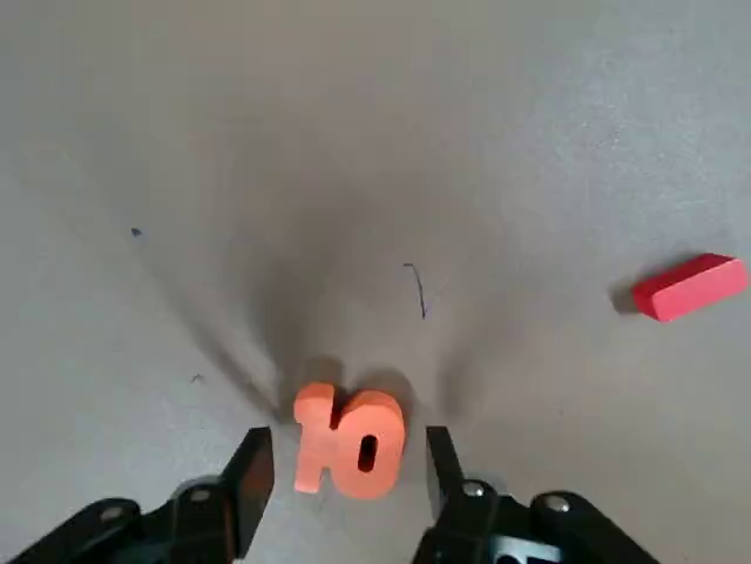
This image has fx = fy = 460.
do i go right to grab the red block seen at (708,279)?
yep
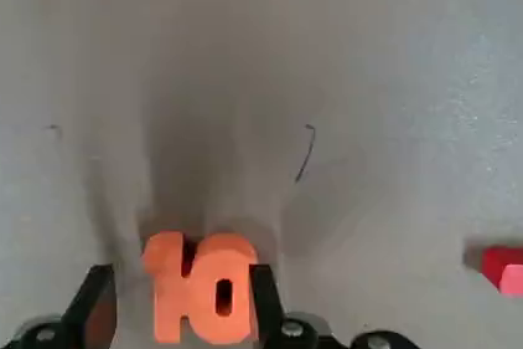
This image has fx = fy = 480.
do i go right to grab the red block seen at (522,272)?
yep
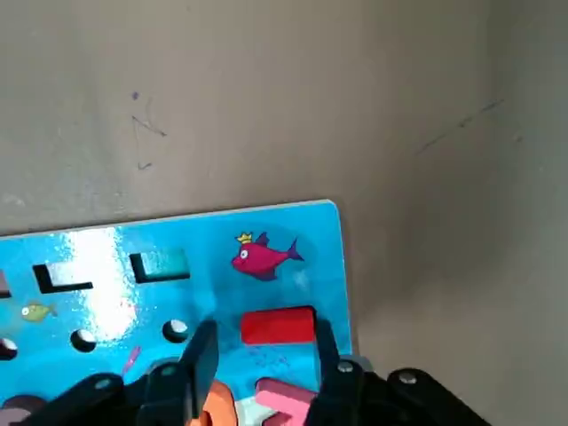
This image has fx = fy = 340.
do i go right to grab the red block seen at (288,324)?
yep
